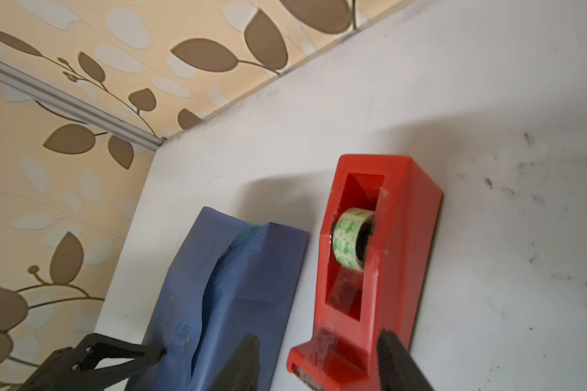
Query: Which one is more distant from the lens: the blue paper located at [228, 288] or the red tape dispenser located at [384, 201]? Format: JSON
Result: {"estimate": "blue paper"}
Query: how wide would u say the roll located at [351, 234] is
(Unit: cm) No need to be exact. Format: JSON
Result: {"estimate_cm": 2}
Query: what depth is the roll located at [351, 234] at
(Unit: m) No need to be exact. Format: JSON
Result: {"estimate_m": 0.17}
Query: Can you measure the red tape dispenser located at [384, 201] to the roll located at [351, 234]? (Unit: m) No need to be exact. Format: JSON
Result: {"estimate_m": 0.03}
